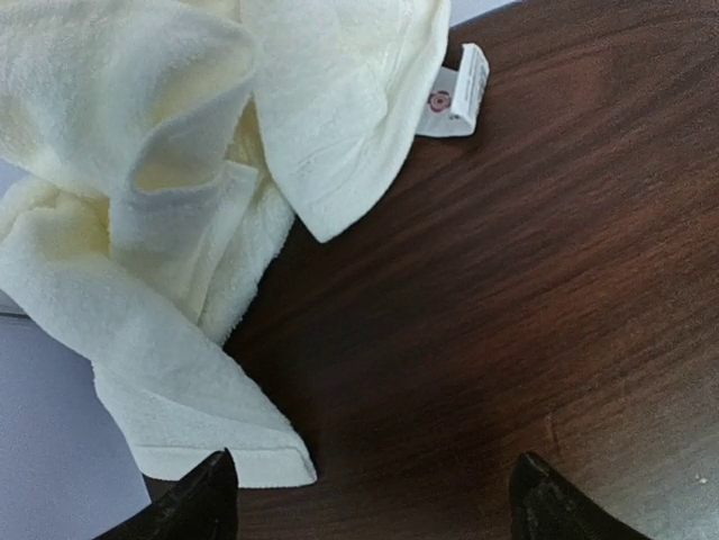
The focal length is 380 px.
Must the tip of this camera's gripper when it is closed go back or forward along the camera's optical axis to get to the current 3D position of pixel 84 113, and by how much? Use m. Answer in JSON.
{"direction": "back", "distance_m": 0.027}

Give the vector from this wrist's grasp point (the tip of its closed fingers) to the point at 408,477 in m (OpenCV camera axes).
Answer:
(0.011, 0.010, 0.018)

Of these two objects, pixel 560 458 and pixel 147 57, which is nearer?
pixel 147 57

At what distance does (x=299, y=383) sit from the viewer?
129 millimetres

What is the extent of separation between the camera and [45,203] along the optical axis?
0.265ft

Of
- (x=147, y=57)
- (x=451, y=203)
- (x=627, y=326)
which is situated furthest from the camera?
(x=451, y=203)

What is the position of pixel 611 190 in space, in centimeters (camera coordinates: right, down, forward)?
(7.6, -2.8, 9.9)

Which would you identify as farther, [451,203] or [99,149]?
[451,203]

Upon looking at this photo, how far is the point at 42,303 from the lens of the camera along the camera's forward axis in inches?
3.25

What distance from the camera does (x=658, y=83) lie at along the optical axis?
3.72 inches

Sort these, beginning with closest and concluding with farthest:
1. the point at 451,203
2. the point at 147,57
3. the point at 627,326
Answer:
the point at 147,57, the point at 627,326, the point at 451,203

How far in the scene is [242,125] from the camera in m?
0.105

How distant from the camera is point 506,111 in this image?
0.376 feet

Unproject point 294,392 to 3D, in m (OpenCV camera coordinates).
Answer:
(-0.027, 0.039, 0.129)

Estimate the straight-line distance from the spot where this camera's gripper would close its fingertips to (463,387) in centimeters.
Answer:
3.8

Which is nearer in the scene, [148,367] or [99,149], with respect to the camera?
[99,149]

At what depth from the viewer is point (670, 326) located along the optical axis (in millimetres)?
88

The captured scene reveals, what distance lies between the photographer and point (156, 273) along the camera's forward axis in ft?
0.356

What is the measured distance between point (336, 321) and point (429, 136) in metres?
0.071

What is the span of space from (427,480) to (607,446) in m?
0.057

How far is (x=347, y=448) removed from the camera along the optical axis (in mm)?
120

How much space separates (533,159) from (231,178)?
0.318ft

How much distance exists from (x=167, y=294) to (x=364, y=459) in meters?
0.086

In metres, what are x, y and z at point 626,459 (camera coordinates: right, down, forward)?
(0.077, 0.053, 0.087)

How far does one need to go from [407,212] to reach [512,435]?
0.078 m

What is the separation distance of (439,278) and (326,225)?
0.042 metres

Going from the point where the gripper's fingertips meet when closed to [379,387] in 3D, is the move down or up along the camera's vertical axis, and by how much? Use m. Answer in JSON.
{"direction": "up", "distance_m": 0.019}
